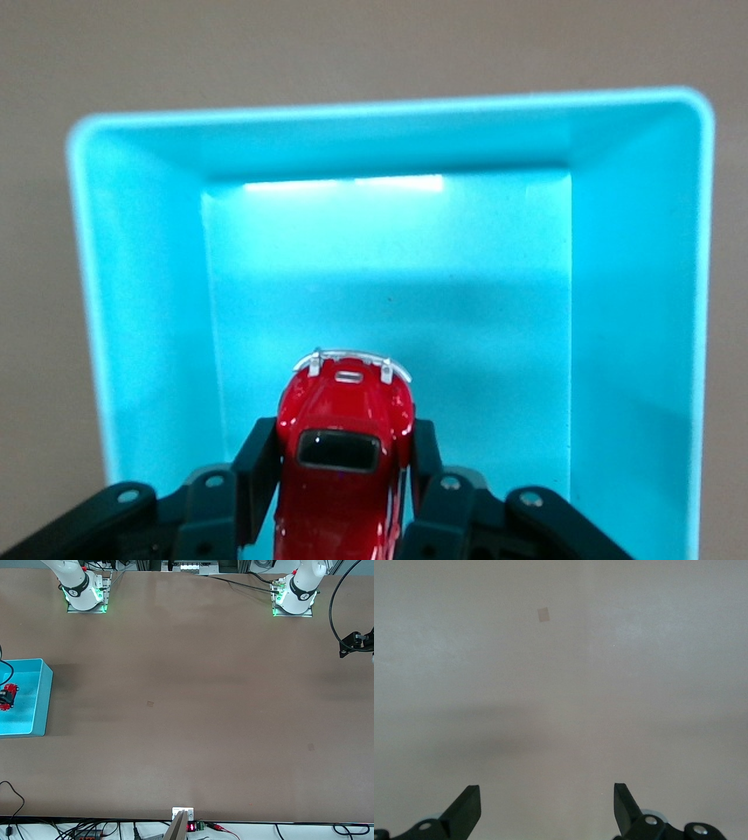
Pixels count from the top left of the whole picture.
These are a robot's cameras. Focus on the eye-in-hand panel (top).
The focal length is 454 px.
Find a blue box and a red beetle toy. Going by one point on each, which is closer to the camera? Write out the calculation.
Blue box: pixel (619, 338), depth ≈ 22.6 cm
Red beetle toy: pixel (343, 455), depth ≈ 13.1 cm
Depths: 13.1 < 22.6
Answer: red beetle toy
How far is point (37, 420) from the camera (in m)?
0.282
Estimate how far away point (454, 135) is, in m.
0.190
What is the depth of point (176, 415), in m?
0.231
